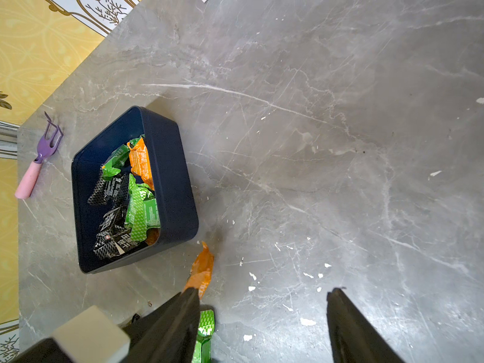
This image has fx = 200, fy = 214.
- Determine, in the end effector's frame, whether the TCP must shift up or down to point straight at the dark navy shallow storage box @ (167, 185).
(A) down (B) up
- (A)
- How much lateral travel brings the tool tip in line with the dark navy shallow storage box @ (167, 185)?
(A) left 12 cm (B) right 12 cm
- (A)
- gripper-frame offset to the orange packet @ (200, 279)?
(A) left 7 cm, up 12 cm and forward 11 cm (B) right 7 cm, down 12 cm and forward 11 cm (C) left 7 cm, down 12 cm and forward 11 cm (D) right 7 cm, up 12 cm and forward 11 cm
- (C)
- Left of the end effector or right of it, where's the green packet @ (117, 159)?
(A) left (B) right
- (A)
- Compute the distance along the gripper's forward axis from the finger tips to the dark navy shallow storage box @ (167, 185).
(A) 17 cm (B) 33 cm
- (A)
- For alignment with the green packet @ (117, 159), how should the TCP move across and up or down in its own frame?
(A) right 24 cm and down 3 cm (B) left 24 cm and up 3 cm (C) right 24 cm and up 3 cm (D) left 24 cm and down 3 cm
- (D)
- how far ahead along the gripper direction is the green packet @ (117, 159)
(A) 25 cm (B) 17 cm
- (A)
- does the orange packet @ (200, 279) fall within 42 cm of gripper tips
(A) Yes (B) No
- (A)
